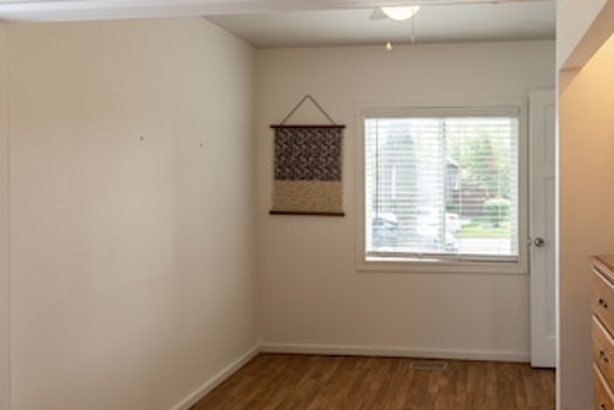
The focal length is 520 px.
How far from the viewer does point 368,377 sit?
155 inches

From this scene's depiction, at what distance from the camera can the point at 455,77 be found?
411 centimetres

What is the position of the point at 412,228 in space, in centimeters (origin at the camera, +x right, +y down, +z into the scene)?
(91, 19, 433)

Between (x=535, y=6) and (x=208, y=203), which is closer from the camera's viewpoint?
(x=535, y=6)

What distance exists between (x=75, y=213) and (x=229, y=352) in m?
1.92

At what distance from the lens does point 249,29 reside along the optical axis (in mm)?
3992

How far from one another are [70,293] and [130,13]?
1.37 meters

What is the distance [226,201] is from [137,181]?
1053 millimetres

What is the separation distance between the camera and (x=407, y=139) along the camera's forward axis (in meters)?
4.30

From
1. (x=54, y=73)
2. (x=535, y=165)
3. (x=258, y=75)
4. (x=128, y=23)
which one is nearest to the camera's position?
(x=54, y=73)

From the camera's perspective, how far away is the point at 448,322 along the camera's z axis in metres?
4.21

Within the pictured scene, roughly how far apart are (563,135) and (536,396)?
179 cm

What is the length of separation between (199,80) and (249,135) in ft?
2.87

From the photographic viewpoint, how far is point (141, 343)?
10.4ft

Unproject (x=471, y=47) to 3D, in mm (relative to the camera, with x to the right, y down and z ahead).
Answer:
(1340, -1285, 4045)

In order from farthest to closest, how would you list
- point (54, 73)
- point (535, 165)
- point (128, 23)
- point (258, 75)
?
1. point (258, 75)
2. point (535, 165)
3. point (128, 23)
4. point (54, 73)

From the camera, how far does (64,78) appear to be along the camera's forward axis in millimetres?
2617

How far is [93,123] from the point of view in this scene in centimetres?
280

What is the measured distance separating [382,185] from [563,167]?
179 centimetres

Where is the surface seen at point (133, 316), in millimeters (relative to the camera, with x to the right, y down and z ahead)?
(-914, 607, 3102)

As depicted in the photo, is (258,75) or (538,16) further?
(258,75)

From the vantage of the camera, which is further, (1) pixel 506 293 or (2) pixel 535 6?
(1) pixel 506 293

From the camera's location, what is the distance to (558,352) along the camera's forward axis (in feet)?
9.52
